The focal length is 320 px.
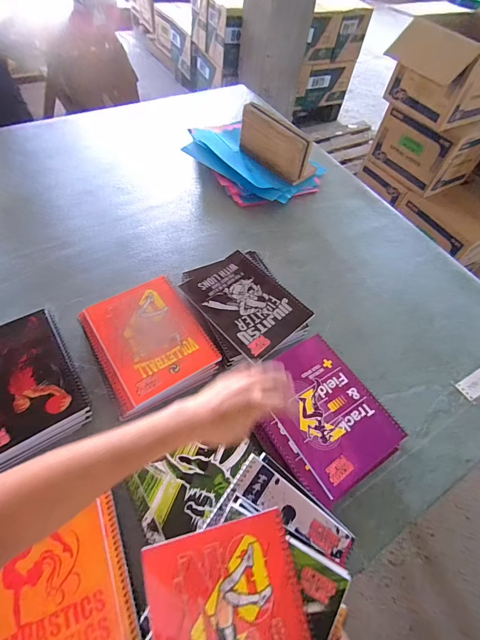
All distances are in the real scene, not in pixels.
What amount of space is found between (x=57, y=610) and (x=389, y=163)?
83.67 inches

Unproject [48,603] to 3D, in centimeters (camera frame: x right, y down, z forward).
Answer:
(-20.2, 30.0, 34.3)

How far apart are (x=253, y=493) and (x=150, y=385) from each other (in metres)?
0.207

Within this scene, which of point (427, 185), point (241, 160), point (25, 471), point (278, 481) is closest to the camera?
point (25, 471)

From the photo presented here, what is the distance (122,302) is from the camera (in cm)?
55.6

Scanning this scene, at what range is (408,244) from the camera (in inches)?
30.80

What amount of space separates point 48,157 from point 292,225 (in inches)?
25.71

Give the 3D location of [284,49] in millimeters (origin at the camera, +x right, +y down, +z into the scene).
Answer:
(287, -1751, 2104)

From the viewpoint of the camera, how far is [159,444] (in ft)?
1.057

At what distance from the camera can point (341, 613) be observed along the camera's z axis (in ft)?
1.105

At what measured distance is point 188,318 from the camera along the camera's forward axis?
547 millimetres

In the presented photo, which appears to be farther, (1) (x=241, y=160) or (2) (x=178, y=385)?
(1) (x=241, y=160)

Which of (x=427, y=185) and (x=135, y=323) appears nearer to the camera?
(x=135, y=323)

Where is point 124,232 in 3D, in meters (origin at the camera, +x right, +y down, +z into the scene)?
(-0.251, -0.189, 0.706)

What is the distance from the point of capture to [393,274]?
0.715 metres

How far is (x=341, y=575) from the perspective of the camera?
34.6 cm

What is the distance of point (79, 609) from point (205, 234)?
2.058 feet

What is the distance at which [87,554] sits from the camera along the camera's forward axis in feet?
1.209

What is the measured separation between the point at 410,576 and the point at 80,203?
1.707 m

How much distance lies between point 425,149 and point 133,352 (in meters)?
1.800

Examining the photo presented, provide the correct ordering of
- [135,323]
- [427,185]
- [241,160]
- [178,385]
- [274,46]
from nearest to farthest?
[178,385] → [135,323] → [241,160] → [427,185] → [274,46]

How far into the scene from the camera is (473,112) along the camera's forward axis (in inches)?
59.31

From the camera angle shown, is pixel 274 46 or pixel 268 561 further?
pixel 274 46
